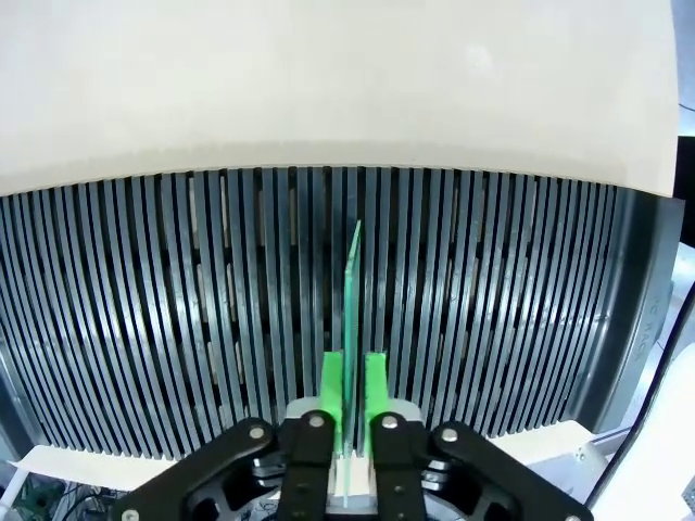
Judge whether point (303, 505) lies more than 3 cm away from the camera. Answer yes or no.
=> Yes.
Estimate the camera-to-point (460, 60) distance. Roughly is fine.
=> 18 cm.
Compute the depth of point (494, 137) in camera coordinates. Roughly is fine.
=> 20 cm.
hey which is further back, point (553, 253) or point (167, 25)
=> Point (553, 253).
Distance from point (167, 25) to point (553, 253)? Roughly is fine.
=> 25 cm.
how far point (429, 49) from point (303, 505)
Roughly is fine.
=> 21 cm.
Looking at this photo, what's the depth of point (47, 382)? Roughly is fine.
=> 19 cm.
